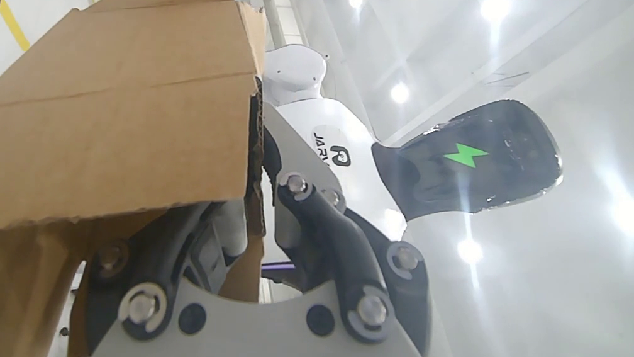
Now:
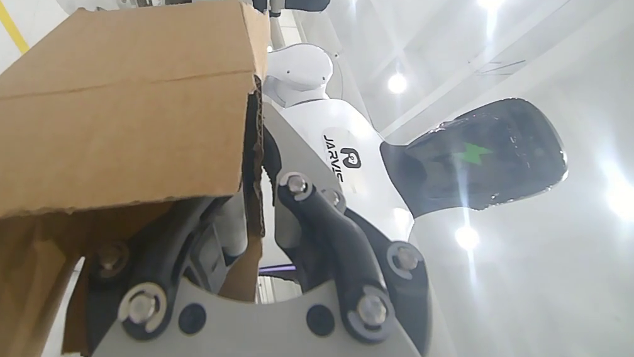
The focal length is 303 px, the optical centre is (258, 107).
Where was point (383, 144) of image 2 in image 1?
[376, 145]
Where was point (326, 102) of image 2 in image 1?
[318, 101]
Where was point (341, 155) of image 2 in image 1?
[330, 153]
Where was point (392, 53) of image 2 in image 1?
[395, 63]
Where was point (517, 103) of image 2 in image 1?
[512, 104]
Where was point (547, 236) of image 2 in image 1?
[550, 250]
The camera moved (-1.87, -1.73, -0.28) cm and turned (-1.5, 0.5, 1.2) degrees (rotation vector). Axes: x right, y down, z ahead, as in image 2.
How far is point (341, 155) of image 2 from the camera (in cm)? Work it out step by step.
In image 1: (330, 153)
Lens distortion: small
Without the rotation = (330, 153) rotated by (1.5, -0.5, -1.2) degrees = (328, 143)
Disparity in x = 328 - 341 = -13 px
Pixels from centre = 328 - 258 = 70 px
Depth = (focal length · move right - pixels from centre · move ahead) / disparity = (303 · (-1.87) - 70 · (-0.28)) / (-13) = (-566.61 - (-19.6)) / (-13) = -547.01 / (-13) = 42.1 cm
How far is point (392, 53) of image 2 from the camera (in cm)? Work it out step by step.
In image 1: (395, 63)
Lens distortion: small
Without the rotation = (395, 63) rotated by (1.5, -0.5, -1.2) degrees = (391, 52)
Disparity in x = 391 - 392 = -1 px, too small to triangulate
Estimated depth ≈ 467.6 cm
